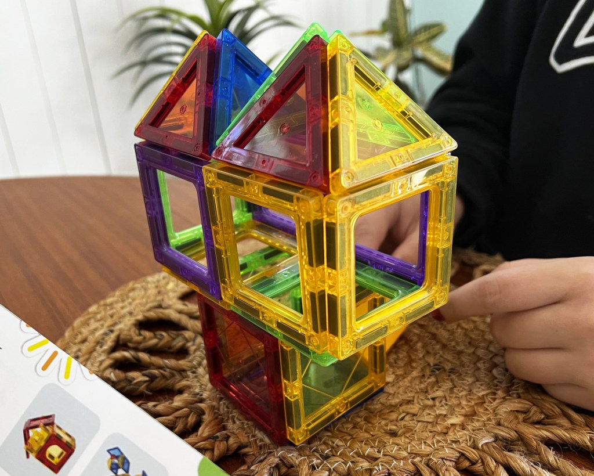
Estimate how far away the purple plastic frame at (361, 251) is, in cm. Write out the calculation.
Edge pixels: (252, 218), (429, 202)
True size ≈ 12.9 cm
Apparent size = √((429 - 252)² + (218 - 202)²) = 178 px
Focal length ≈ 500 px
Distance = focal length · true size / apparent size = 500 · 12.9 / 178 = 36.2 cm
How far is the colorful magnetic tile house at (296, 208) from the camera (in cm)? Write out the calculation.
Edge pixels: (304, 31), (304, 441)
True size ≈ 26.3 cm
Apparent size = 441 - 31 = 410 px
Distance = focal length · true size / apparent size = 500 · 26.3 / 410 = 32.1 cm
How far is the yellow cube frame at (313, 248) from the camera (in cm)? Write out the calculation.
Edge pixels: (215, 250), (451, 250)
True size ≈ 13.7 cm
Apparent size = 451 - 215 = 236 px
Distance = focal length · true size / apparent size = 500 · 13.7 / 236 = 29.0 cm
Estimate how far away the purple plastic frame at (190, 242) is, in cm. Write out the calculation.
Edge pixels: (136, 144), (219, 299)
True size ≈ 13.1 cm
Apparent size = √((219 - 136)² + (299 - 144)²) = 176 px
Distance = focal length · true size / apparent size = 500 · 13.1 / 176 = 37.2 cm
